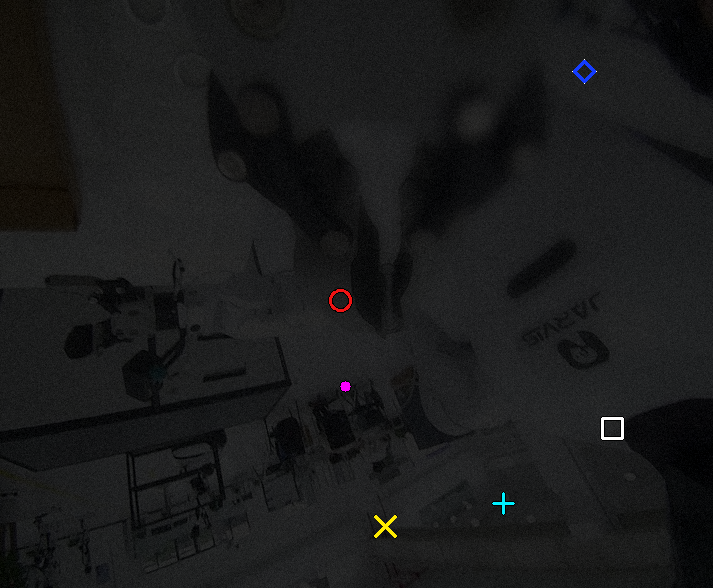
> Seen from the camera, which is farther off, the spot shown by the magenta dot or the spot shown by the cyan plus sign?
spot shown by the cyan plus sign
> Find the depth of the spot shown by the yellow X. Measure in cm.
567
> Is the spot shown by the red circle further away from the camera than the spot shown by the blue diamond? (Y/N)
N
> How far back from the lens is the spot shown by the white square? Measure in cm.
24
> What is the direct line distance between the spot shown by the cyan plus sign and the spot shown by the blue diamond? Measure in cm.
676
